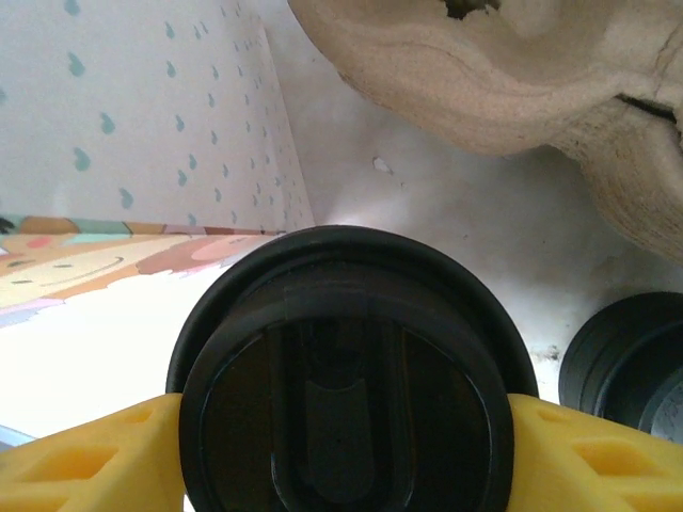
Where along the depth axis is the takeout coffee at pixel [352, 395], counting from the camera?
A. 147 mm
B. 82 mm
B. 82 mm

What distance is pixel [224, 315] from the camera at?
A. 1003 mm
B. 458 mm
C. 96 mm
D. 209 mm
C. 96 mm

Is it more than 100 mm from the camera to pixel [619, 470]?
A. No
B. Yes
A. No

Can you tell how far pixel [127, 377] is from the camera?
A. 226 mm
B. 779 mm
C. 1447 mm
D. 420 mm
A. 226 mm

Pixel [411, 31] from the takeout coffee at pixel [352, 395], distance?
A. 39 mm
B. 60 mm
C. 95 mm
C. 95 mm

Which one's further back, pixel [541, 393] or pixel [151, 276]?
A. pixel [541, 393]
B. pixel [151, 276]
A. pixel [541, 393]

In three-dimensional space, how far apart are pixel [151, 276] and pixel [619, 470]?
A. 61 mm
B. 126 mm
B. 126 mm

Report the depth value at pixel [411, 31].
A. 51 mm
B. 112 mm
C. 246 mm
B. 112 mm

